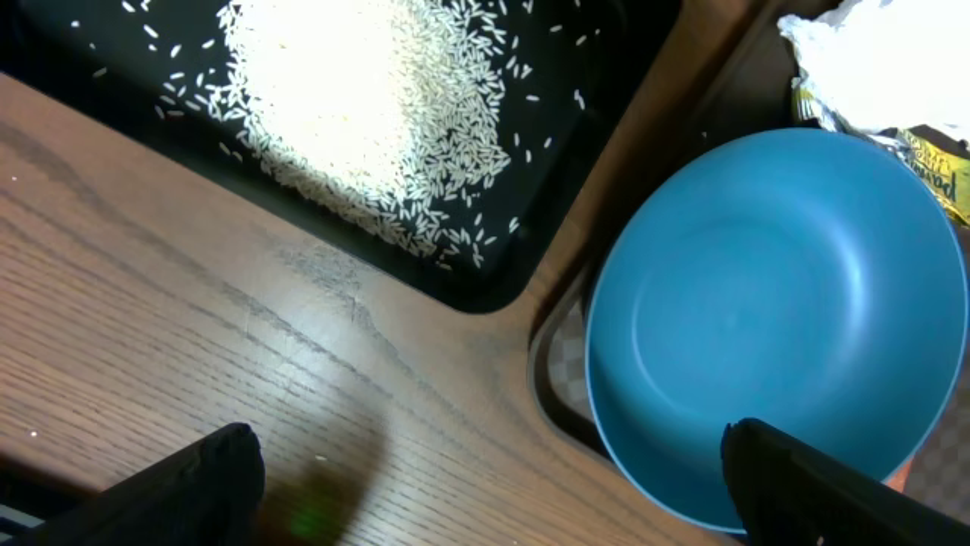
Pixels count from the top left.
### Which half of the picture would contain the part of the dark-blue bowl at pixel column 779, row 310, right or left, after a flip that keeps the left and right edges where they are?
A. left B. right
B

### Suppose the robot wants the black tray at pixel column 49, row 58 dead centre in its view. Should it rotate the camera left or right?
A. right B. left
B

